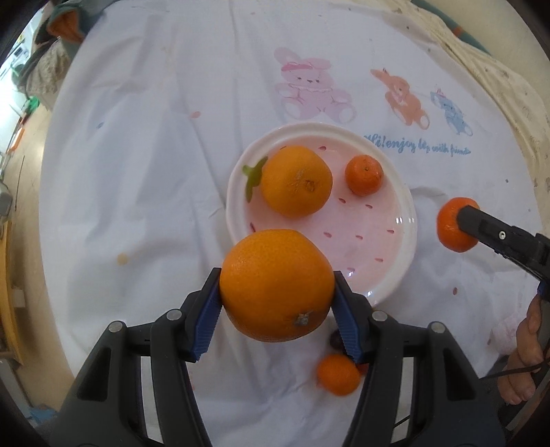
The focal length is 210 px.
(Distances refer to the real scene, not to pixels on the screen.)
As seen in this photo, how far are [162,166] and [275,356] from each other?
206mm

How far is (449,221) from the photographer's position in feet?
0.382

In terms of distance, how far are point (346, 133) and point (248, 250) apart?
0.193 meters

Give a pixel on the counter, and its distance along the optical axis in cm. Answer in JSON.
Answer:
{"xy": [144, 165], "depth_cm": 17.4}

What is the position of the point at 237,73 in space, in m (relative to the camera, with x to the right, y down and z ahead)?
(-0.052, -0.200, 0.233)

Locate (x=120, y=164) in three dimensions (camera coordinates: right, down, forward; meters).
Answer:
(-0.161, -0.058, 0.170)

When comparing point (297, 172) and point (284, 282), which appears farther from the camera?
point (297, 172)

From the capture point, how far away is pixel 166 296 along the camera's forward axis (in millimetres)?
151

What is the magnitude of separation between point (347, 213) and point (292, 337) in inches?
6.23

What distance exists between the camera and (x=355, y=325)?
7.1 cm

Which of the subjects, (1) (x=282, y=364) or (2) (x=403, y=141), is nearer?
(1) (x=282, y=364)

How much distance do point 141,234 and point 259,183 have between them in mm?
119

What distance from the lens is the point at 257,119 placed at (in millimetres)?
223

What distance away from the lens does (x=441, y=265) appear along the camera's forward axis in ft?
0.677

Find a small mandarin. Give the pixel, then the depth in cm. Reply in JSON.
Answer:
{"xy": [363, 174], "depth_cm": 19.8}

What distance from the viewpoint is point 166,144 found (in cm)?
18.5

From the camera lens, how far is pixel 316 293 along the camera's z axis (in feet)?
0.300

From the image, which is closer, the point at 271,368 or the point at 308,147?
the point at 271,368

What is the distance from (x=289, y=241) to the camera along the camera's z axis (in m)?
0.102

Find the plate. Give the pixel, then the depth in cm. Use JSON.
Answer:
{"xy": [407, 220], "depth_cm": 20.4}
